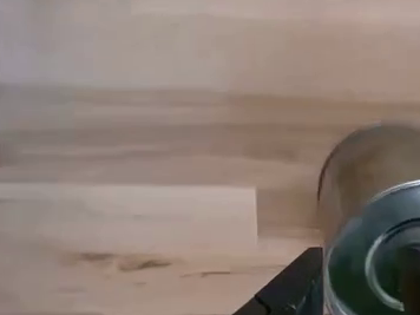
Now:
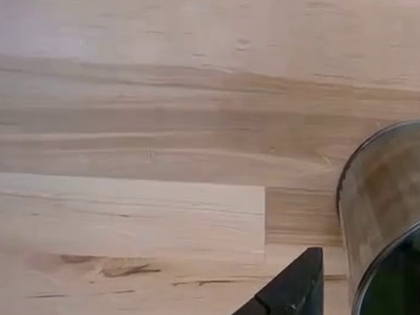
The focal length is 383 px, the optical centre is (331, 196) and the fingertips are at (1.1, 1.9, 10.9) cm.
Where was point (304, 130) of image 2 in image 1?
[289, 137]
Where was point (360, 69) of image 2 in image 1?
[333, 84]
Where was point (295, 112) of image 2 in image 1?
[280, 122]
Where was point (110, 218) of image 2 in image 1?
[124, 219]
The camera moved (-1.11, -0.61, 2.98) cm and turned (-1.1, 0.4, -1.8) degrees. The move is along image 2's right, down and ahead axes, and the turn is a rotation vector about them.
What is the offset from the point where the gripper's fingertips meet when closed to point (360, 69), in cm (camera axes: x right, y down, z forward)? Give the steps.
Same point in image 1: (333, 84)
Lens distortion: small
With the camera's turn undone = (333, 84) rotated by (1.1, -0.4, 1.8) degrees = (334, 76)
Parallax in x = 334 − 360 = -26 px
Pixels from centre = 334 − 331 = 3 px
Depth = (focal length × move right − pixels from centre × move ahead) / parallax = (383 × (-1.11) − 3 × 2.98) / (-26) = (-425.13 − 8.94) / (-26) = -434.07 / (-26) = 16.7 cm
Right of the camera = (x − centre x) × depth / focal length = (360 − 331) × 16.7 / 383 = 1.3 cm
Down from the camera = (y − centre y) × depth / focal length = (69 − 196) × 16.7 / 383 = -5.5 cm
From the fingertips = (right, down, depth) − fingertips = (1.3, -5.5, 16.7) − (1.1, 1.9, 10.9) = (0.2, -7.4, 5.8) cm
Would closing now pinch that exact spot? no
